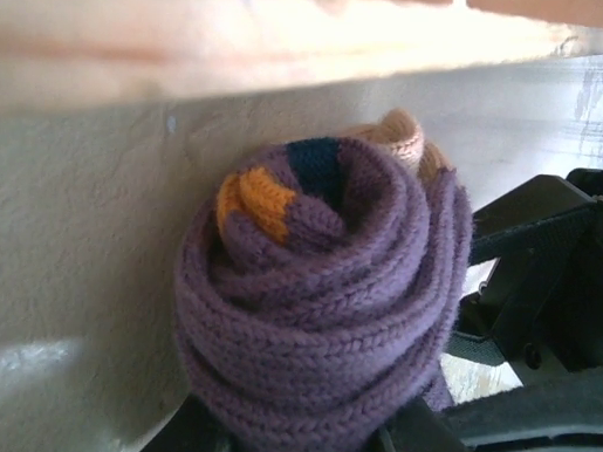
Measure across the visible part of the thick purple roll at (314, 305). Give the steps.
Actual span ≈ 4.4 cm
Edge pixels: (177, 305), (457, 305)
Apparent span = 457 − 177 = 280 px
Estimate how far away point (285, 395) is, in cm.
6.1
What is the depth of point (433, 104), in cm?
16.1
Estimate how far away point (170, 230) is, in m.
0.084
